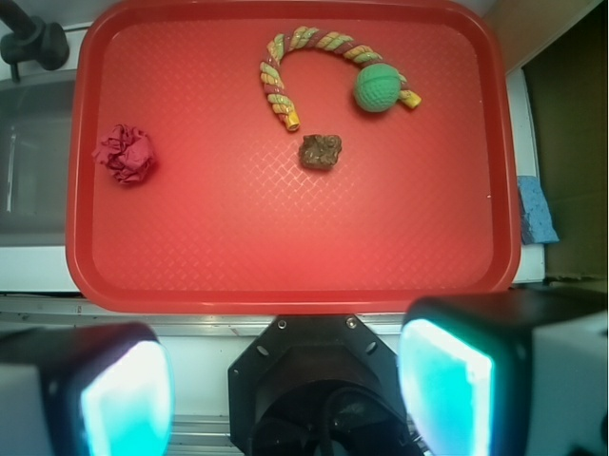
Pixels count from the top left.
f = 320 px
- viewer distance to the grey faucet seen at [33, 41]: 26.8 centimeters
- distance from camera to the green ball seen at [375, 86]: 26.8 centimeters
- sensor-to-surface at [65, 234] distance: 27.4 centimeters
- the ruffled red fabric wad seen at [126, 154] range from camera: 26.3 centimeters
